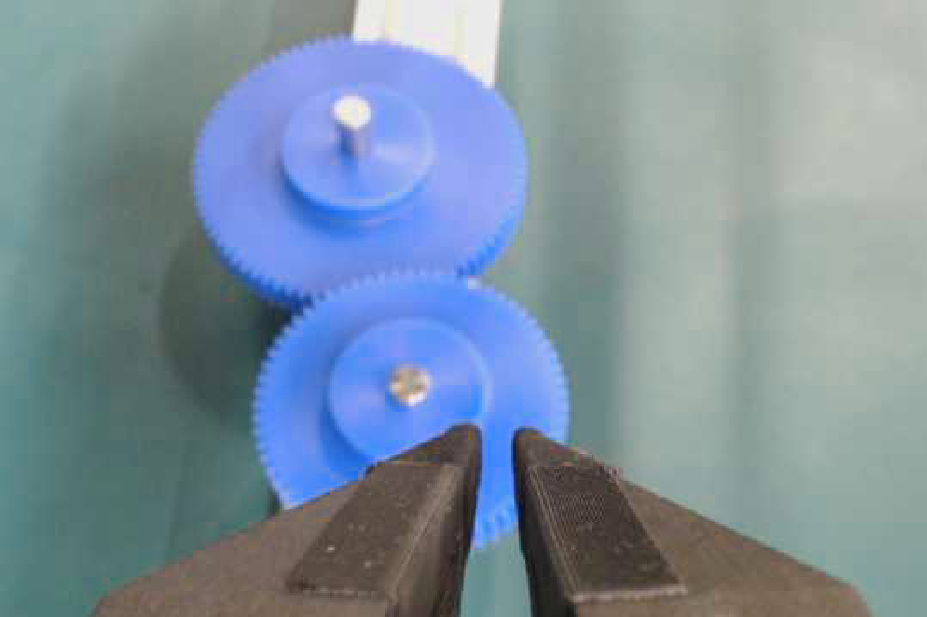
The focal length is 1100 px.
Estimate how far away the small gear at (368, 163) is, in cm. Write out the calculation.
True size ~ 12.0 cm
Endpoints: (194, 194), (521, 136)
Size in pixels = sqrt((521 - 194)**2 + (194 - 136)**2) = 332 px
Distance = focal length * true size / size in pixels = 1100 * 12.0 / 332 = 39.8 cm
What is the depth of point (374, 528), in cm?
11.5
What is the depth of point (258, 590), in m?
0.098
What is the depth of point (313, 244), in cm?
38.6
